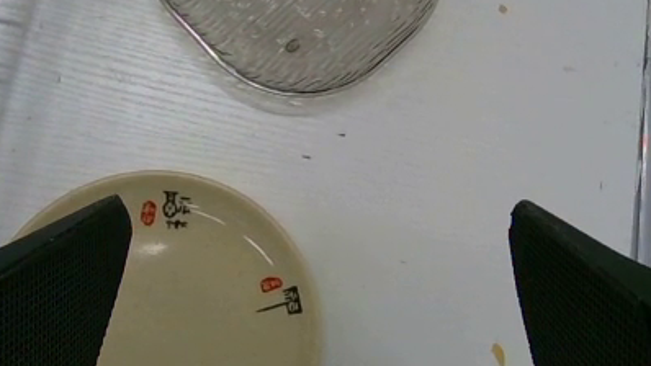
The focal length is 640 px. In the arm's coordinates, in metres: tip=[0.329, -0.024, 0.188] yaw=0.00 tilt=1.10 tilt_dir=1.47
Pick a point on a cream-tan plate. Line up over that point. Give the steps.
Cream-tan plate: at (208, 363)
Going straight down, the gripper lands at: (263, 245)
Offset right in the image ~ -0.024 m
Offset up in the image ~ -0.056 m
Image right, in the arm's axes = (cos(yaw), sin(yaw)) = (cos(0.00), sin(0.00)) = (1.000, 0.000)
Image up, in the arm's axes = (-sin(yaw), cos(yaw)) = (0.000, 1.000)
Move = offset right * image right + offset up * image up = -0.024 * (1.000, 0.000) + (-0.056) * (0.000, 1.000) = (-0.024, -0.056) m
Target = tip + move = (0.329, -0.024) + (-0.024, -0.056) = (0.305, -0.080) m
Distance to move = sqrt((-0.024)**2 + (-0.056)**2) = 0.061 m
Already lined up (within 0.02 m)? 0.061 >= 0.02, so no
